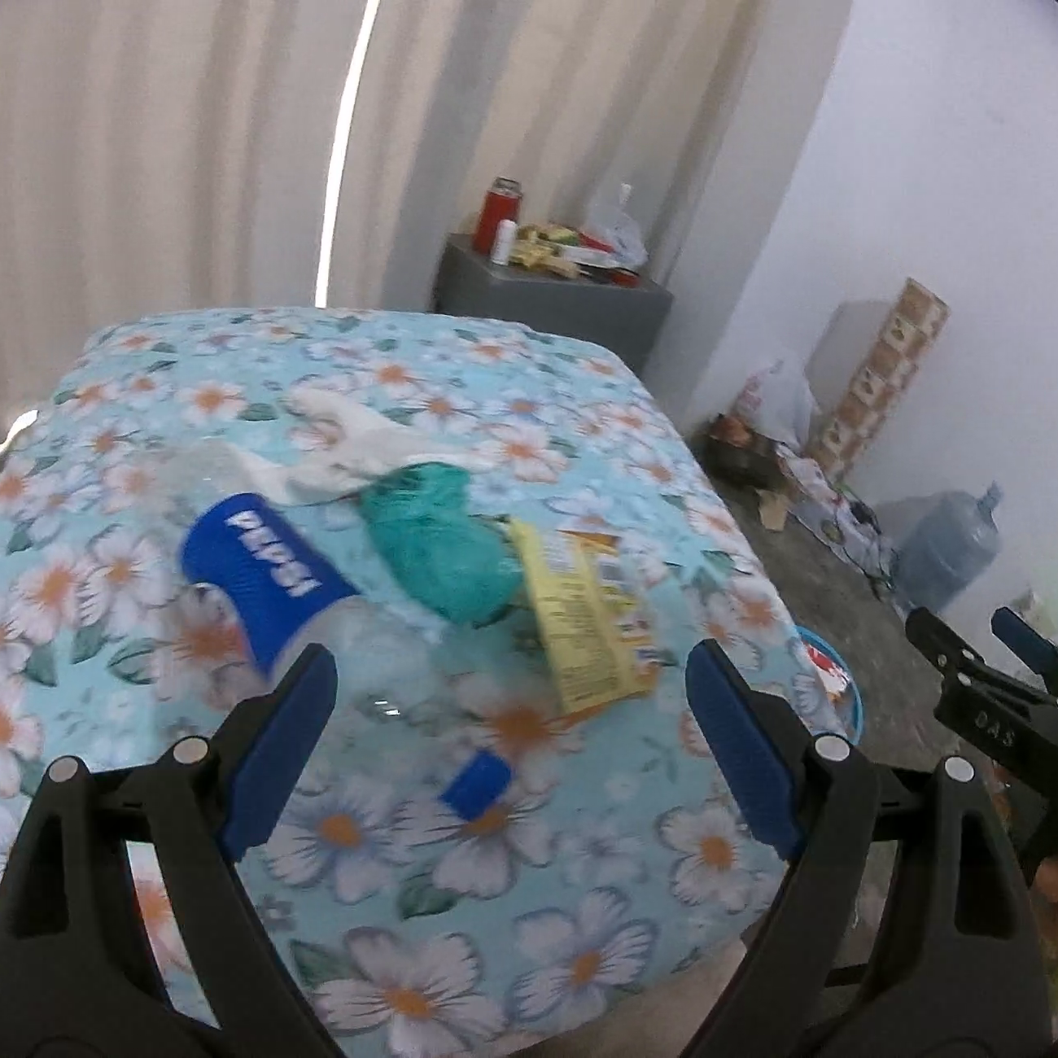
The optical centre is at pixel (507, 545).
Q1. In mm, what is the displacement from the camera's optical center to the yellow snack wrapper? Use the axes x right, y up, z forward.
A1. (39, -52, 238)

